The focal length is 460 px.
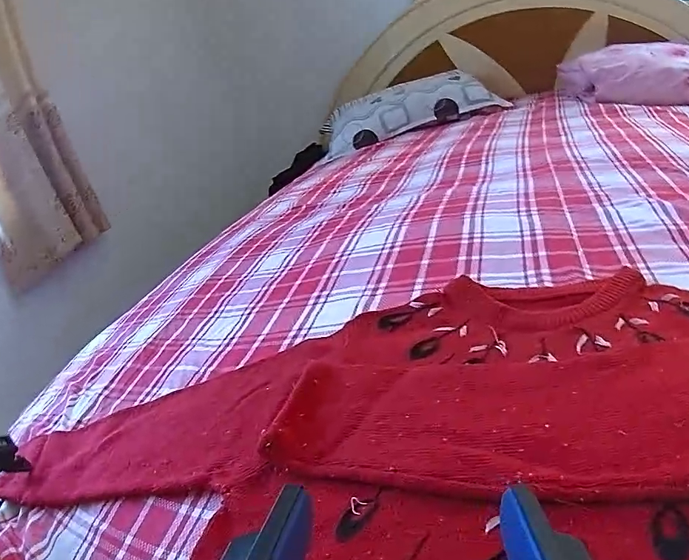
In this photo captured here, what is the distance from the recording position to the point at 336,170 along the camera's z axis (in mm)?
1246

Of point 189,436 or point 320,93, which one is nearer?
point 189,436

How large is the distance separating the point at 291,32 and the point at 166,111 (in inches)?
25.92

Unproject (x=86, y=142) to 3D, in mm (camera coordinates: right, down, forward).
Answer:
(-992, -574, 1501)

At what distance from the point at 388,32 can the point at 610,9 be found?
0.891 m

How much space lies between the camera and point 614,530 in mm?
154

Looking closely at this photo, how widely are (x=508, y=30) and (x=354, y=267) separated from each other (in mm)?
1498

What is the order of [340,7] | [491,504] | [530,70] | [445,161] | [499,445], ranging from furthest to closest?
[340,7], [530,70], [445,161], [499,445], [491,504]

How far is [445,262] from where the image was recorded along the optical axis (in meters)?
0.487

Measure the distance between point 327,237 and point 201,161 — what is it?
5.126 feet

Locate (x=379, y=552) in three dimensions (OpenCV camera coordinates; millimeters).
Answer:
(15, 136, 199)

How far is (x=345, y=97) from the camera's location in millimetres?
1938

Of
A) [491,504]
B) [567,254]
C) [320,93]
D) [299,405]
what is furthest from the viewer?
[320,93]

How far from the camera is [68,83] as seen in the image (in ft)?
4.657

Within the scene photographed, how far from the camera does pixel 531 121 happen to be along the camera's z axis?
1.081m

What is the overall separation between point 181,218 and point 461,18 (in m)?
1.408

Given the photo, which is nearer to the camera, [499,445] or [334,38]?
[499,445]

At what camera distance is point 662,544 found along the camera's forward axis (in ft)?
0.444

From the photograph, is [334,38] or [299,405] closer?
[299,405]

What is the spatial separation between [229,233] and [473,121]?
0.796 meters

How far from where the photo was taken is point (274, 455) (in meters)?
0.288

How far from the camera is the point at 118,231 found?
160.9cm

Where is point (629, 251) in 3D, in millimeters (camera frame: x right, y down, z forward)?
(277, -41, 388)
